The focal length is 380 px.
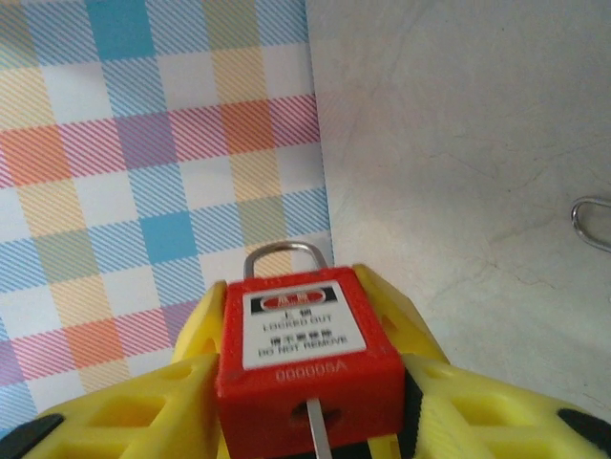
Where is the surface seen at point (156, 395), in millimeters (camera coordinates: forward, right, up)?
(70, -27, -31)

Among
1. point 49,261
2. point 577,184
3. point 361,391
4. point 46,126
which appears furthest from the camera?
point 49,261

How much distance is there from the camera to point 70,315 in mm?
672

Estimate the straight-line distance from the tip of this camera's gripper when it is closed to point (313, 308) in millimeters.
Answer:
16

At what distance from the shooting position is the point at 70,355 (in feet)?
2.26

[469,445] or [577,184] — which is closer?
[469,445]

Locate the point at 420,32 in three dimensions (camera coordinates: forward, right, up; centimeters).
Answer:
(32.0, 10.3, 17.1)

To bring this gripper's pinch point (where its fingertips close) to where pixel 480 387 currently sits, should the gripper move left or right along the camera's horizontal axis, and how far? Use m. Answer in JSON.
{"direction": "right", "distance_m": 0.033}

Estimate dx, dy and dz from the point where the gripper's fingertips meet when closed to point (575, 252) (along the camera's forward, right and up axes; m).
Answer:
(0.124, 0.158, 0.022)

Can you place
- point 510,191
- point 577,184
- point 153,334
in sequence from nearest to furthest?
point 577,184, point 510,191, point 153,334

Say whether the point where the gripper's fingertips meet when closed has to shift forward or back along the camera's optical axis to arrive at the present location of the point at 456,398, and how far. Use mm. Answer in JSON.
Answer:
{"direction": "back", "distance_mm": 23}

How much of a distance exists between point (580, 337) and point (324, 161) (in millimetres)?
493

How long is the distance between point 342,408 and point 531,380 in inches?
10.23

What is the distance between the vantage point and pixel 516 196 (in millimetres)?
252

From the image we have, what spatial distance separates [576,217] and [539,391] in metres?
0.13

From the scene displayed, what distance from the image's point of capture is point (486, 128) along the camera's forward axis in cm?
26.6

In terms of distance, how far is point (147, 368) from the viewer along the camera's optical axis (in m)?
0.73

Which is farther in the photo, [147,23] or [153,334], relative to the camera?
[153,334]

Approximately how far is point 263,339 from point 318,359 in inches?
0.56

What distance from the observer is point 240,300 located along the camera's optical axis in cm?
10.1

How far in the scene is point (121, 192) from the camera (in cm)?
64.5

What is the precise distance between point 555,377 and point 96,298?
0.69 meters

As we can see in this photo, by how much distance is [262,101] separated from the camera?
66.9 centimetres

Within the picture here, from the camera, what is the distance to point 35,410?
69.8cm

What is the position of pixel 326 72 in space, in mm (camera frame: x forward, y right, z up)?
(565, 38, 239)

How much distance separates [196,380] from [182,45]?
0.66 meters
